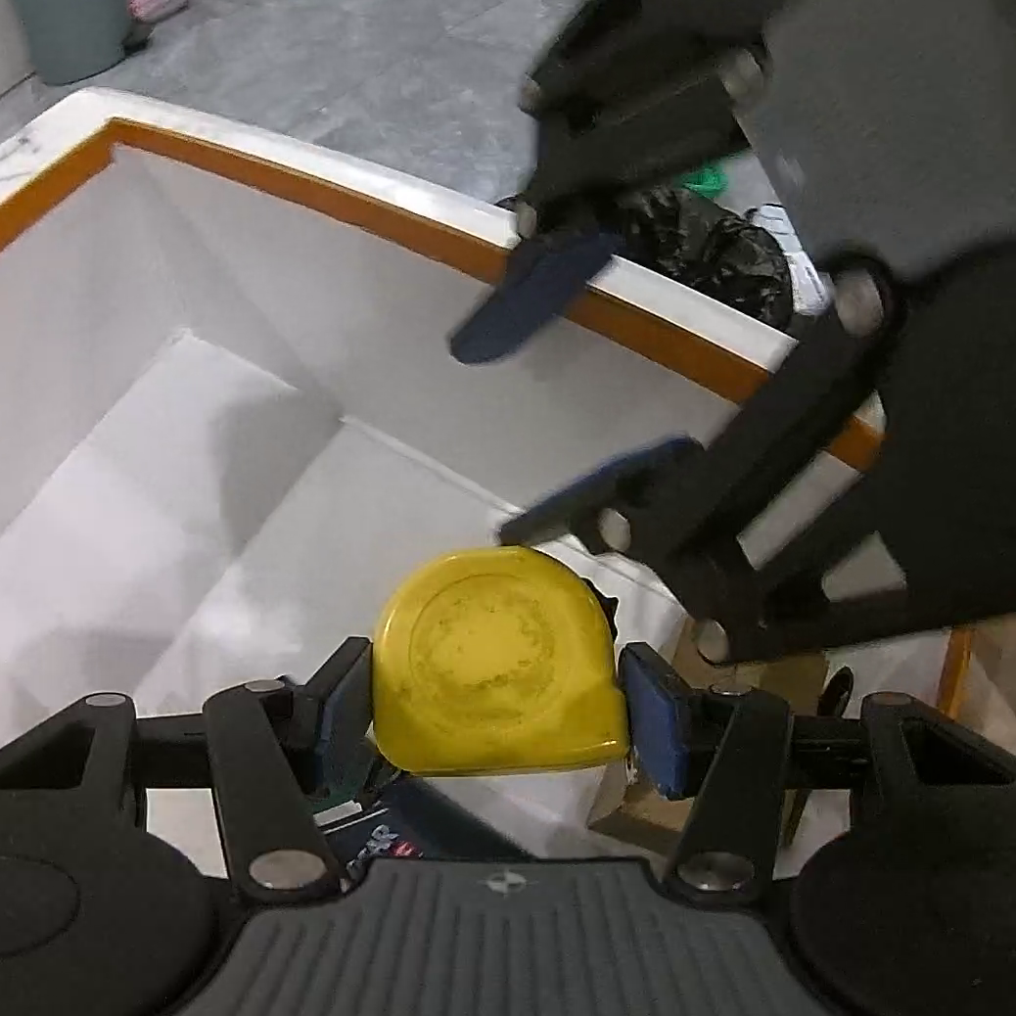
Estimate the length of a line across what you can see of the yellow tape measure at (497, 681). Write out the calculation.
Actual span ≈ 4.9 cm
Edge pixels: (490, 547), (503, 774)
Span in the image = √((503 − 490)² + (774 − 547)²) = 227 px
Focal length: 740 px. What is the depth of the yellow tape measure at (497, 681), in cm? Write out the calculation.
Depth = focal length × actual span ÷ span in the image = 740 × 4.9 ÷ 227 = 16.0 cm
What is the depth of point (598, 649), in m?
0.148
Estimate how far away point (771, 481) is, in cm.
10.5
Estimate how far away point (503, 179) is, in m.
1.016
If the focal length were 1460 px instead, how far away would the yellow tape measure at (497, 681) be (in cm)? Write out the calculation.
Depth = focal length × actual span ÷ span in the image = 1460 × 4.9 ÷ 227 = 31.5 cm
